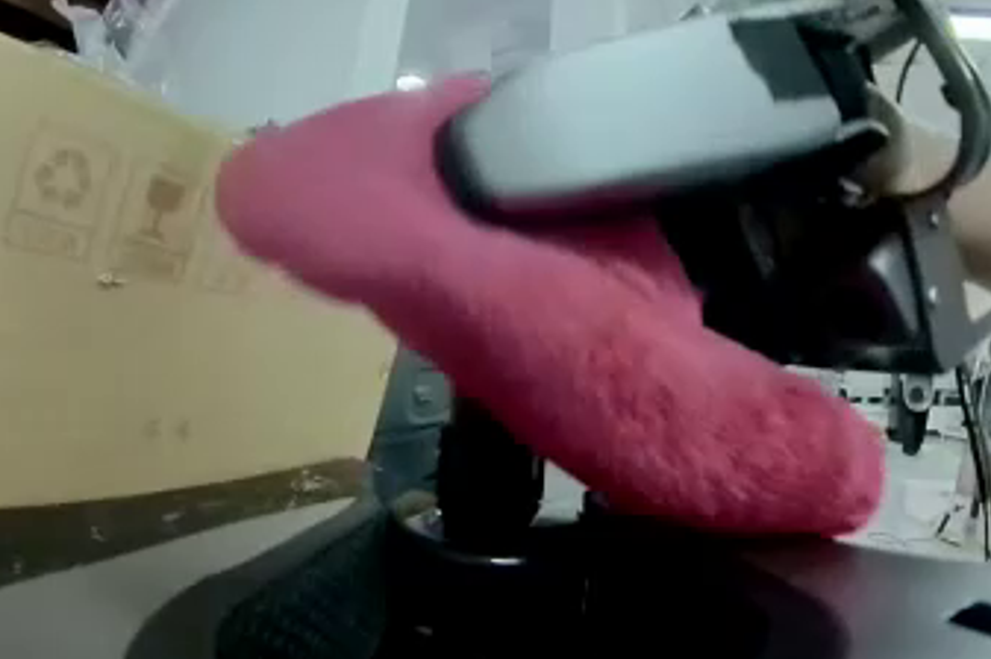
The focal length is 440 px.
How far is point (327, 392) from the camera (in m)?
0.391
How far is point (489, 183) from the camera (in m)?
0.088
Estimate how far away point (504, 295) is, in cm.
8.7
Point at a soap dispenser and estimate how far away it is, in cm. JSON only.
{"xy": [483, 475], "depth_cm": 6.8}
